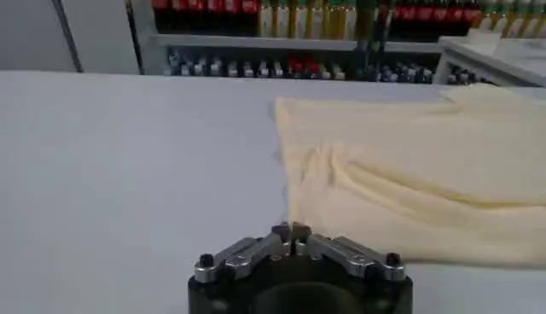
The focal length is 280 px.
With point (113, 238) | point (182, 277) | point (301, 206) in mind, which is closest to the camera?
point (182, 277)

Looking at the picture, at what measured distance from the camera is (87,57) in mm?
1767

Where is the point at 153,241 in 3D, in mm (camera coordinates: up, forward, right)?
(-64, 222, -95)

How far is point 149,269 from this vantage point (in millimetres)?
202

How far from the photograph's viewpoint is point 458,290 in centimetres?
20.1

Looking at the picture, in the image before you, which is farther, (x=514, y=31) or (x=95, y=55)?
(x=95, y=55)

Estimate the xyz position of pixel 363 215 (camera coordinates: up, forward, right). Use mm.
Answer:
(-51, 260, 82)

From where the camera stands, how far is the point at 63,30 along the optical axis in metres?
1.676

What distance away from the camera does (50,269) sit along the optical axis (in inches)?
7.79

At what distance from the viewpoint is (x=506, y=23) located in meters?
1.268

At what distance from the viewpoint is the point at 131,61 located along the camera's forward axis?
1797 mm

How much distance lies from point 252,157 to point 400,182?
165 millimetres

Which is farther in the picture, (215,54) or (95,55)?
(95,55)

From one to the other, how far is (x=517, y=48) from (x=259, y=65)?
1.017 meters

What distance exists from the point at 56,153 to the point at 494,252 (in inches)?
17.37

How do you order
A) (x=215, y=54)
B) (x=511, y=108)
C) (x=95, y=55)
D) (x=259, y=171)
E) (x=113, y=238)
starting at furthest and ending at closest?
1. (x=95, y=55)
2. (x=215, y=54)
3. (x=511, y=108)
4. (x=259, y=171)
5. (x=113, y=238)

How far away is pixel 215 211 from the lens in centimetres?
25.4

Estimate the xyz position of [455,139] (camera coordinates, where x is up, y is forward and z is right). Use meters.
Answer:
(0.029, 0.391, 0.255)

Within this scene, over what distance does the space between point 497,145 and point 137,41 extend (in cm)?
119.7

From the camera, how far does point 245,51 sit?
144.4 cm

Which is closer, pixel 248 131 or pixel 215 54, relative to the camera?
pixel 248 131

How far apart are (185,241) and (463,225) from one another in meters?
0.244

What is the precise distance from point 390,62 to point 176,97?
1338 mm
